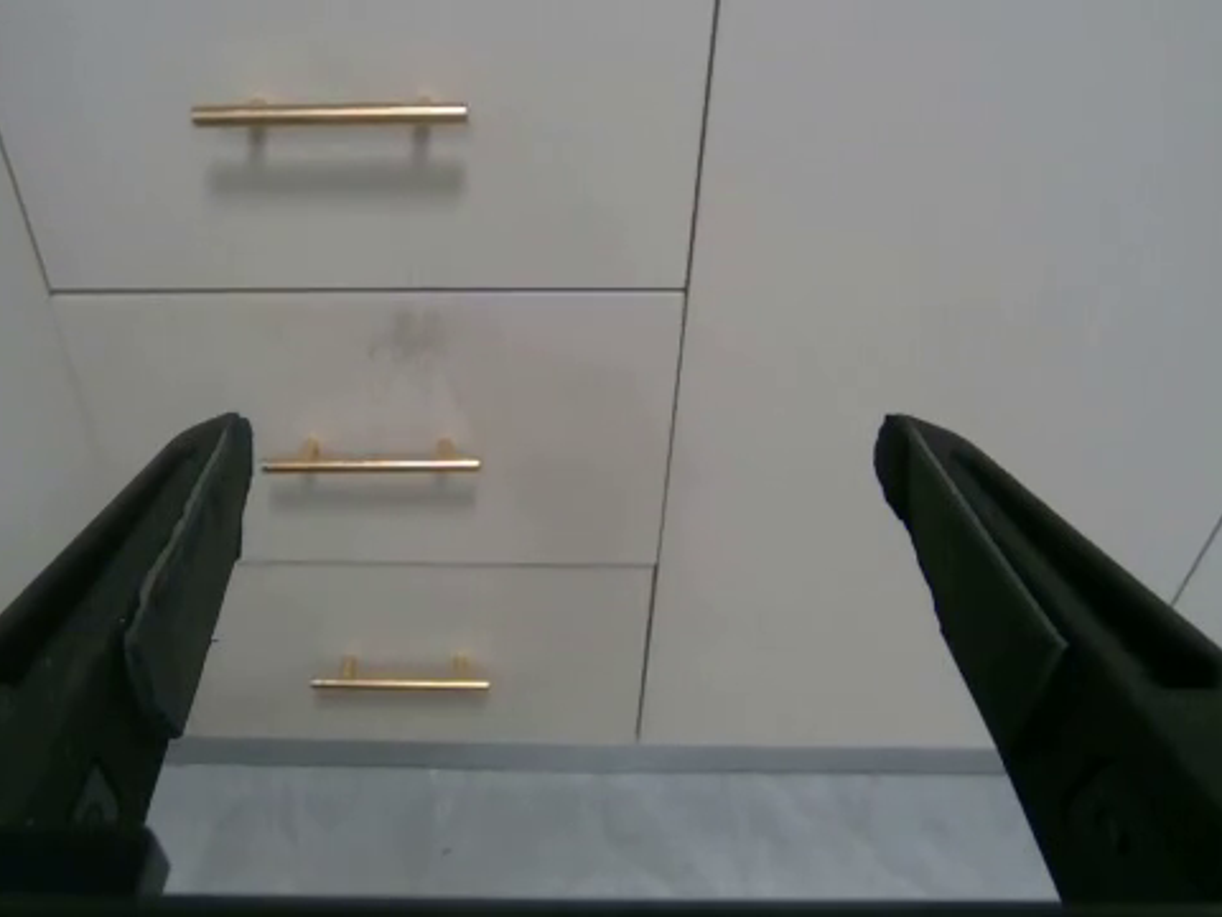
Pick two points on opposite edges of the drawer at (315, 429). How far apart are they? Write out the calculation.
True span ≈ 41.1 cm
Opposite edges: (95, 429), (668, 429)
Span in pixels = 668 - 95 = 573 px
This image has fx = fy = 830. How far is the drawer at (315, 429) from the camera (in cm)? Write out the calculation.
Distance = focal length · true span / span in pixels = 830 · 41.1 / 573 = 59.5 cm
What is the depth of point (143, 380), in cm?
57.3
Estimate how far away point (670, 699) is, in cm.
78.2
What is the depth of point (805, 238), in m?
0.518
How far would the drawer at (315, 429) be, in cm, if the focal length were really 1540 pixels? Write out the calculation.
Distance = focal length · true span / span in pixels = 1540 · 41.1 / 573 = 110.5 cm
